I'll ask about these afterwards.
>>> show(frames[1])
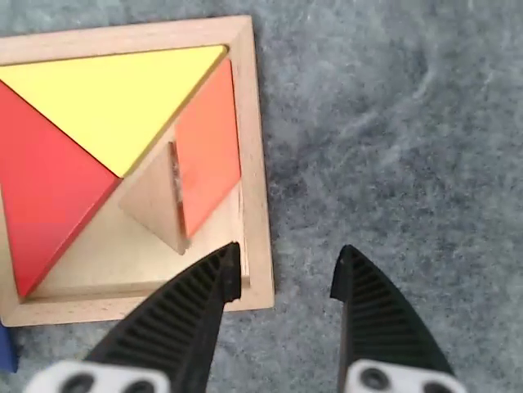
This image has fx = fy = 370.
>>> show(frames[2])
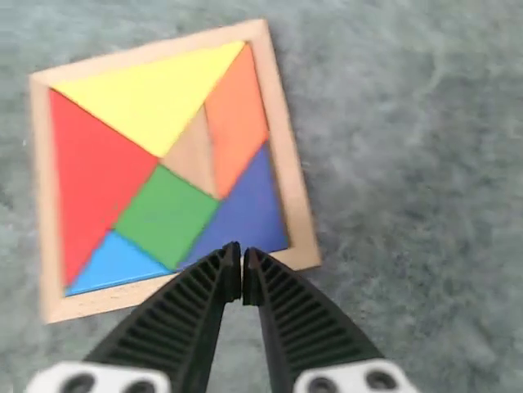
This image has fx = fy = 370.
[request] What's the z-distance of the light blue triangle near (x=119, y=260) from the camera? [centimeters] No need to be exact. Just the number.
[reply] 18
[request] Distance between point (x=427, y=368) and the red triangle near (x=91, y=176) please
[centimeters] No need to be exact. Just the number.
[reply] 18
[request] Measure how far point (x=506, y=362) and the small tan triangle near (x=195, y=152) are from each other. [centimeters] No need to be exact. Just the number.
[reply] 17
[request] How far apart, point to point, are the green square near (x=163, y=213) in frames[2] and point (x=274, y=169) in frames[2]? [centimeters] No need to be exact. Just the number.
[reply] 6
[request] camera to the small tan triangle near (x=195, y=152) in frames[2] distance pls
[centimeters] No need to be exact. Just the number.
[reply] 18
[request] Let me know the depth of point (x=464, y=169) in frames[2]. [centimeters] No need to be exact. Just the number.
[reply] 17
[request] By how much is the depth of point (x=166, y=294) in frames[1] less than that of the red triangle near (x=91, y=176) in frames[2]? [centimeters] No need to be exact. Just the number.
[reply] 9
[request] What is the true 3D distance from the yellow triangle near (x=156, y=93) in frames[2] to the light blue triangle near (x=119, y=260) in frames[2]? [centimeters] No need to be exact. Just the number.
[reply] 8
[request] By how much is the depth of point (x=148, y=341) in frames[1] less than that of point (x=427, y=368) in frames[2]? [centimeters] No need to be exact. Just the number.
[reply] 7
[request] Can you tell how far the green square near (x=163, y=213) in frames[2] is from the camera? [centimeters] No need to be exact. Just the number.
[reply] 18
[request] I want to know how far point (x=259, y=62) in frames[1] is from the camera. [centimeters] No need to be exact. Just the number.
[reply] 16
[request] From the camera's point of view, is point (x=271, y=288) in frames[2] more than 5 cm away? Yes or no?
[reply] Yes
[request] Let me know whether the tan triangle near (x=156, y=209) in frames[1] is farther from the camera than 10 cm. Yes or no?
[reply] Yes
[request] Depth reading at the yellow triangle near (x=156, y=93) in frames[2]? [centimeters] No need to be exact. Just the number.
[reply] 19
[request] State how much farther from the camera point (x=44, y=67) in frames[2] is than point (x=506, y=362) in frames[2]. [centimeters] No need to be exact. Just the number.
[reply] 6
